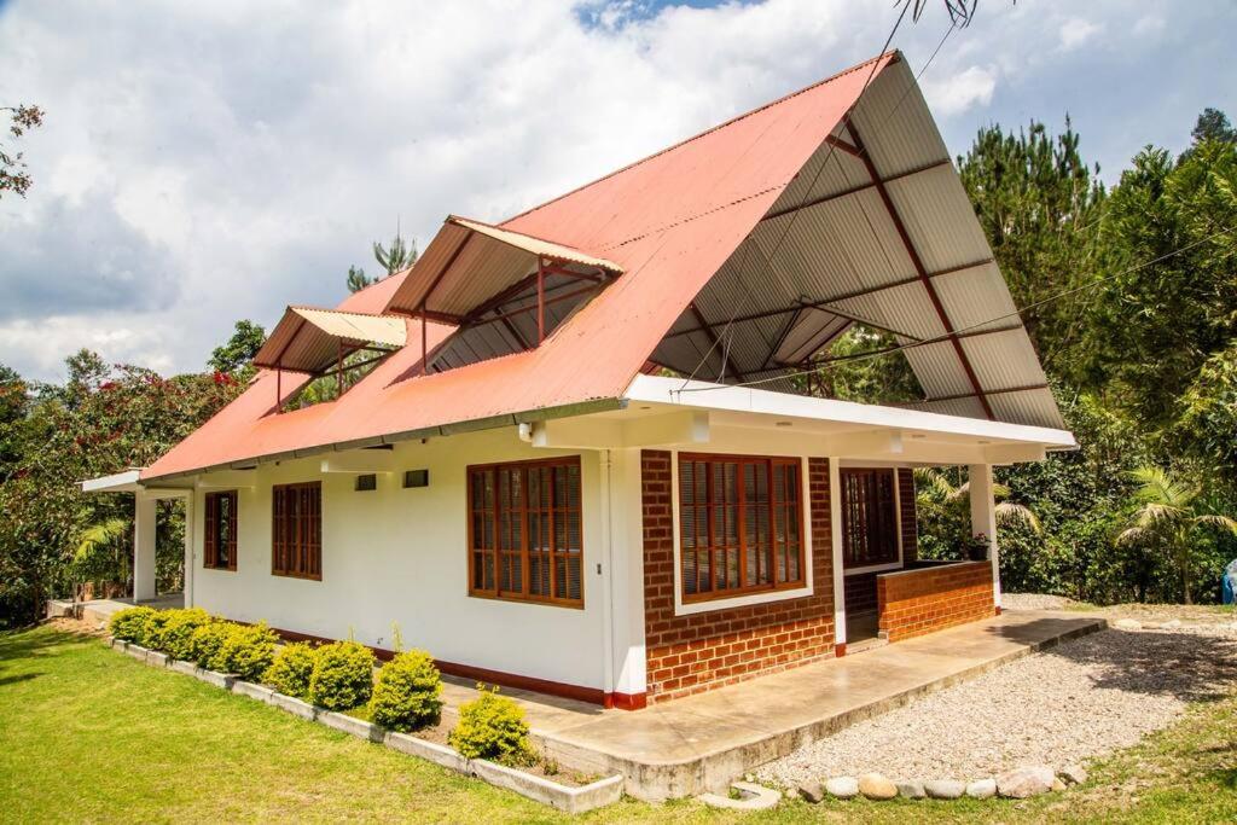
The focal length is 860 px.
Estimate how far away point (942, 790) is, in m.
5.461
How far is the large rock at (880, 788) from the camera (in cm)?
552.3
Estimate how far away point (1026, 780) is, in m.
5.430
